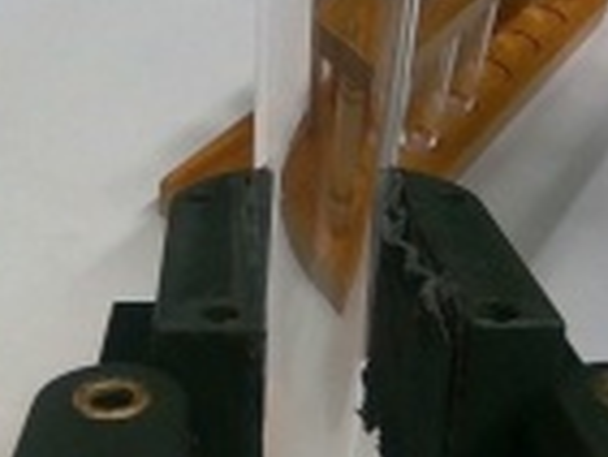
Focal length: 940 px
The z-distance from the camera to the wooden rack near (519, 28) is 40 cm.
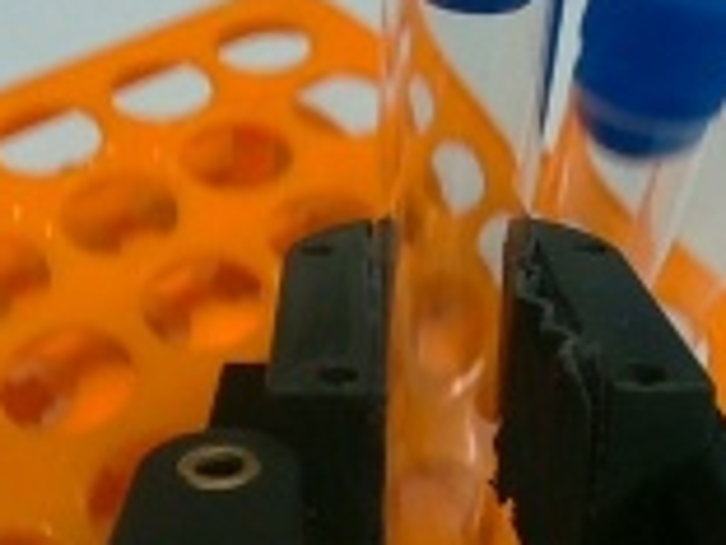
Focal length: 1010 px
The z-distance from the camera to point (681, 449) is 7 cm.
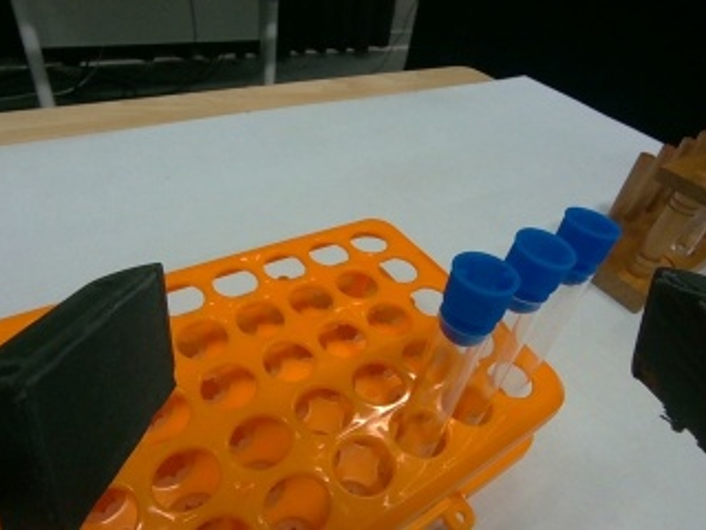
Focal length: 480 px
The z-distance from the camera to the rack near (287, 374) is 17 cm.
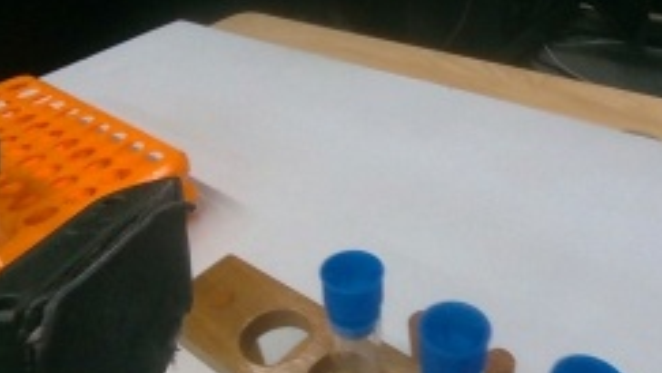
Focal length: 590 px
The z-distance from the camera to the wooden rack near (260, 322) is 20 cm.
